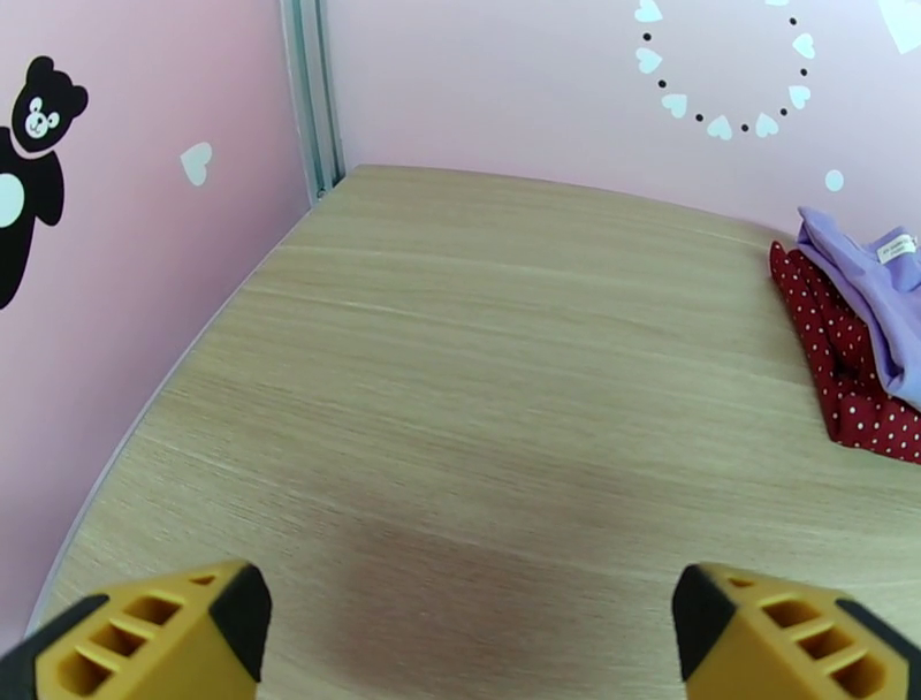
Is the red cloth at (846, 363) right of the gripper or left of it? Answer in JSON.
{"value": "right"}

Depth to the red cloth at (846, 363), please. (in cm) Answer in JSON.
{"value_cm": 21.7}

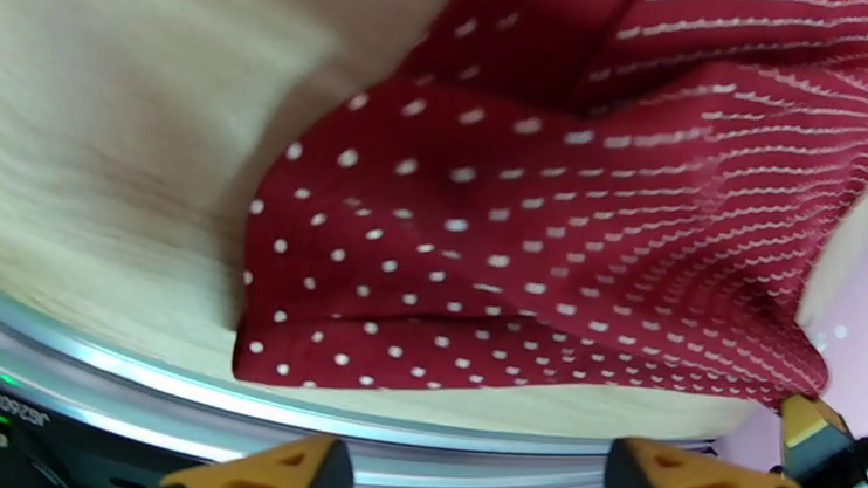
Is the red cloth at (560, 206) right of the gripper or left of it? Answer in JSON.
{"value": "right"}

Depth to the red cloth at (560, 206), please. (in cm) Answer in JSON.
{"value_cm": 13.1}

